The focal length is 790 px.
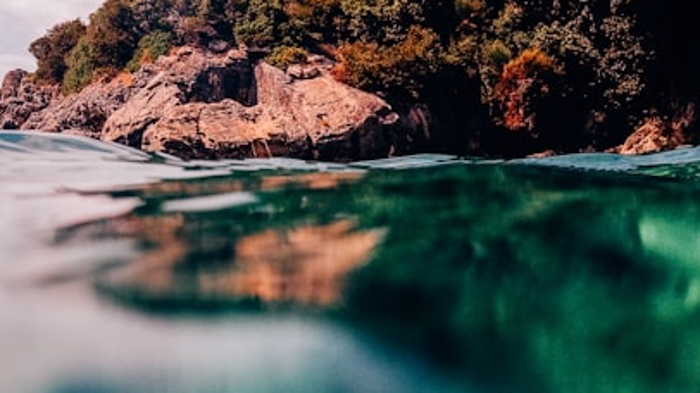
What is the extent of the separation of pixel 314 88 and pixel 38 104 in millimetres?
19225

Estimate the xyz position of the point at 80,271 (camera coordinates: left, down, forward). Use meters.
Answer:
(2.16, 0.60, 6.07)

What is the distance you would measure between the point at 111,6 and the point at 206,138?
15582 millimetres

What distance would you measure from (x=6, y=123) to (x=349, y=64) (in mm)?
19641

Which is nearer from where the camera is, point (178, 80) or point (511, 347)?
point (511, 347)

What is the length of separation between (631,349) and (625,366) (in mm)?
298

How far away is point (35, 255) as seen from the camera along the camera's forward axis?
20.1 feet

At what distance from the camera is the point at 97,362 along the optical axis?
529 centimetres

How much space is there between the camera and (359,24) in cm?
2476

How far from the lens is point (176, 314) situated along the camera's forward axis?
19.4ft

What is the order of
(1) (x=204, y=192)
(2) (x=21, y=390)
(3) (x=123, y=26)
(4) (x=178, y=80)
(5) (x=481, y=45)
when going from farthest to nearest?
(3) (x=123, y=26) > (5) (x=481, y=45) > (4) (x=178, y=80) > (1) (x=204, y=192) > (2) (x=21, y=390)

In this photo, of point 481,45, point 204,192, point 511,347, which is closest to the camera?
point 511,347

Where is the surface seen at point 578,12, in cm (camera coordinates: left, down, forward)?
(-680, -561, 2602)

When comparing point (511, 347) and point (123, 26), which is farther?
point (123, 26)

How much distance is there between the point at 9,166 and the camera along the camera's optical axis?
28.8 ft

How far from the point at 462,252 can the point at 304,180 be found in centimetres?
278

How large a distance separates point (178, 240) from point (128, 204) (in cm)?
109

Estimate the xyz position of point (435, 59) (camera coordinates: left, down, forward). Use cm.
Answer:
(-231, -393, 2372)

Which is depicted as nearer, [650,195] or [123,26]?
[650,195]

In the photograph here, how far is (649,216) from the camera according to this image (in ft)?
28.4

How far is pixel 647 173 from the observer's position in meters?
10.9

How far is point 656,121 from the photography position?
26140mm

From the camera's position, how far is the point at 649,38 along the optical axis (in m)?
25.4
